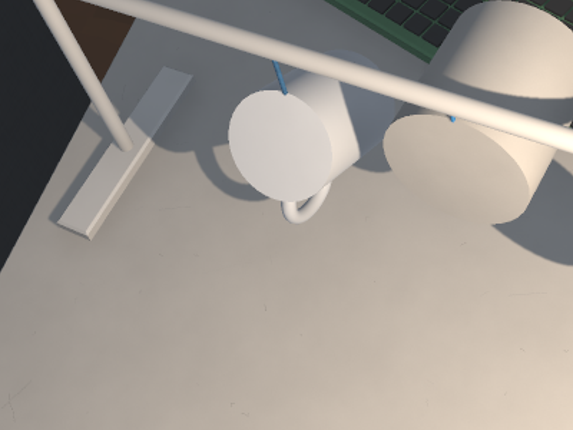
Q1. Estimate the camera's range to the mug near (307, 135).
A. 65 centimetres B. 114 centimetres
A1. A

Q2. Figure out whether the spot at pixel (351, 138) or the spot at pixel (62, 184) is nearer the camera.
A. the spot at pixel (351, 138) B. the spot at pixel (62, 184)
A2. A

Q3. Between the spot at pixel (75, 86) and the spot at pixel (169, 56), which is further from where the shot was taken?
A. the spot at pixel (169, 56) B. the spot at pixel (75, 86)
A3. B

